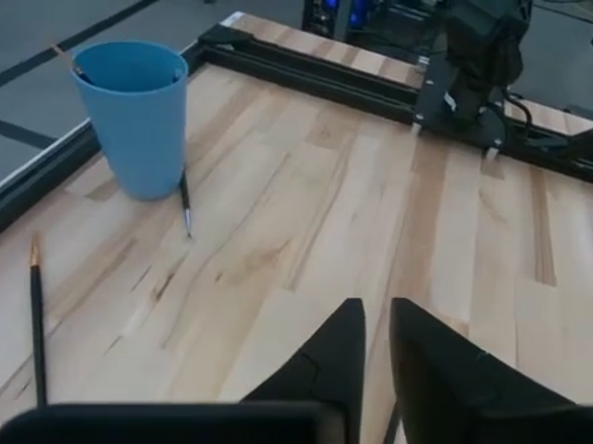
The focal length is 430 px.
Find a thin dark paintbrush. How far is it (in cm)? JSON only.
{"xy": [39, 350], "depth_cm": 29.8}
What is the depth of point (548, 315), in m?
0.408
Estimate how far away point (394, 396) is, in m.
0.326
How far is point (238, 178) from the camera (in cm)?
45.5
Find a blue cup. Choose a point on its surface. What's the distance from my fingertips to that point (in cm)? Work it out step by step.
Where the fingertips would meet: pixel (384, 318), depth ≈ 11.0 cm
Blue cup: pixel (153, 105), depth ≈ 32.8 cm
Ahead = object depth - fingertip depth = 32.8 - 11.0 = 21.8 cm
Right of the fingertips ≈ -15.6 cm
Down from the fingertips ≈ -12.5 cm
Straight-line distance = sqrt(ahead^2 + right^2 + down^2) = sqrt(21.8^2 + (-15.6)^2 + (-12.5)^2) = 29.6 cm
